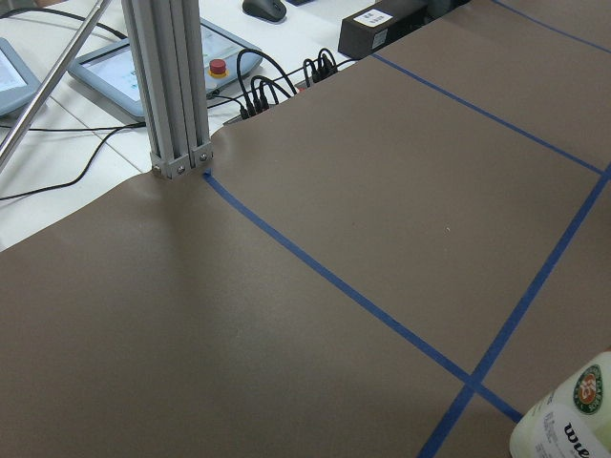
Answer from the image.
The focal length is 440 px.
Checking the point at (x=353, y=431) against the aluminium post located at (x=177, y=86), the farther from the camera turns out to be the aluminium post located at (x=177, y=86).
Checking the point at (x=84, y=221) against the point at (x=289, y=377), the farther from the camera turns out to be the point at (x=84, y=221).
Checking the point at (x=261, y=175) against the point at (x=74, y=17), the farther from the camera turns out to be the point at (x=74, y=17).
